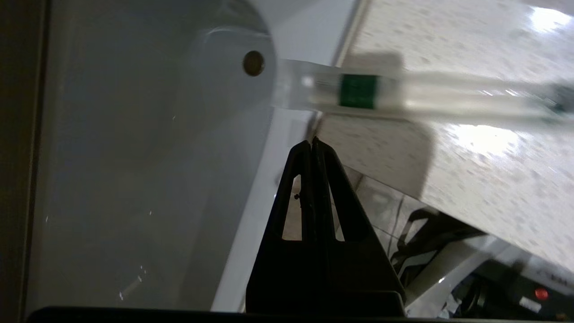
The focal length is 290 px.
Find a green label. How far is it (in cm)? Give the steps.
Pixel: (357, 92)
Edge pixels: (340, 88), (375, 92)
Size in pixels = √((375 − 340)² + (92 − 88)²) = 35 px
True size ≈ 2.7 cm
Depth = focal length × true size ÷ size in pixels = 290 × 2.7 ÷ 35 = 22.4 cm
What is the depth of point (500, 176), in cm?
19.7
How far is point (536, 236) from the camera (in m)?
0.194
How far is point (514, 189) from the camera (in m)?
0.195
